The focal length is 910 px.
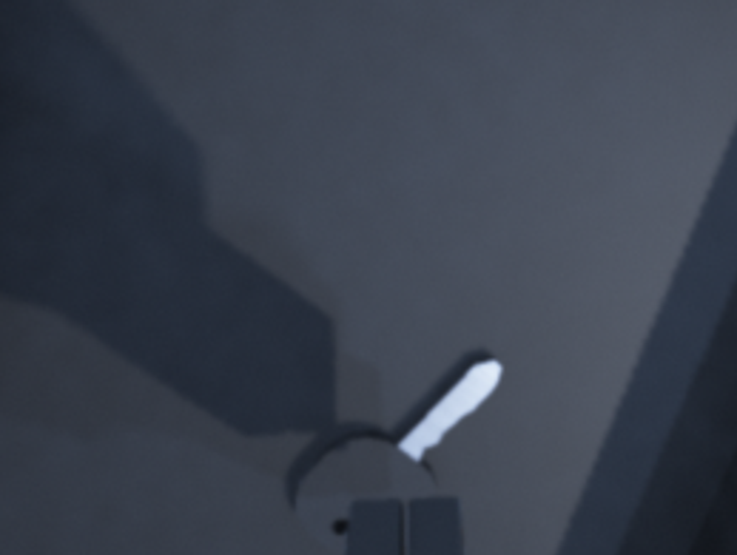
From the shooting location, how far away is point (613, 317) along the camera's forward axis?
0.602 ft

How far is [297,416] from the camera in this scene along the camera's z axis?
0.194 meters

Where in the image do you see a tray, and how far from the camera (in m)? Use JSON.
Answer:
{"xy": [314, 186], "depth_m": 0.174}

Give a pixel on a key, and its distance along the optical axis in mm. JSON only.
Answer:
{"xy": [382, 462], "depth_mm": 194}

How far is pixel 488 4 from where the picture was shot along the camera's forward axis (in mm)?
159

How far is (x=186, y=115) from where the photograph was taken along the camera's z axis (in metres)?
0.169

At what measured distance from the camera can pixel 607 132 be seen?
0.168 m
